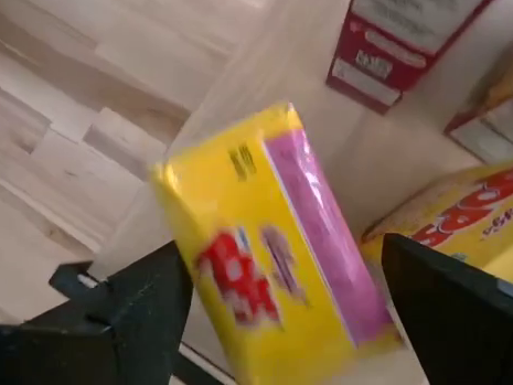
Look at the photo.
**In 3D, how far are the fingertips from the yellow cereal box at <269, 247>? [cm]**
About 2.7 centimetres.

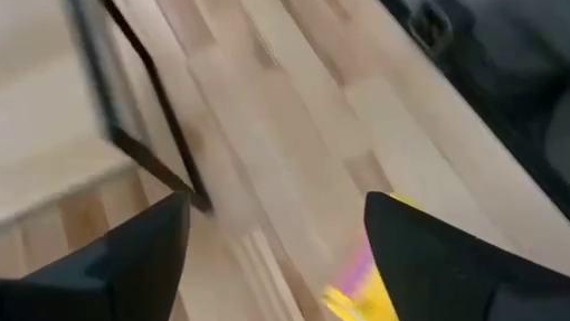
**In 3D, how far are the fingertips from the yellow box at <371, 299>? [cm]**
About 10.7 centimetres.

